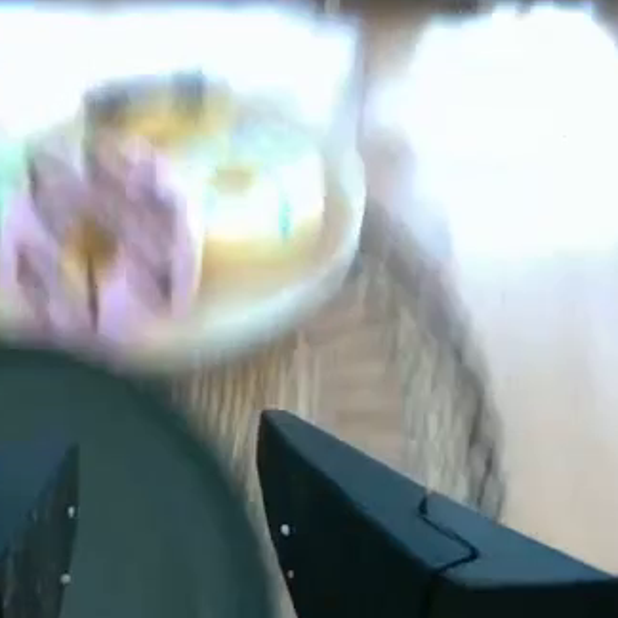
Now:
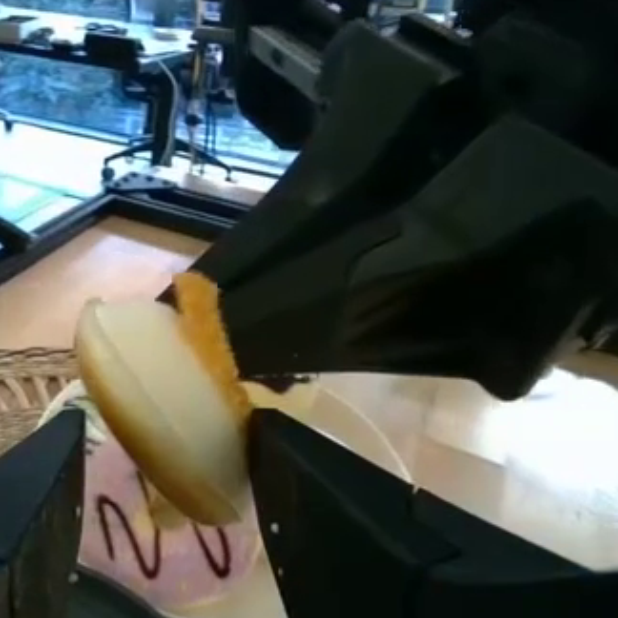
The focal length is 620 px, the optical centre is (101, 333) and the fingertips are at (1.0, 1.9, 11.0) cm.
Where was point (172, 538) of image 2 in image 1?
[109, 276]
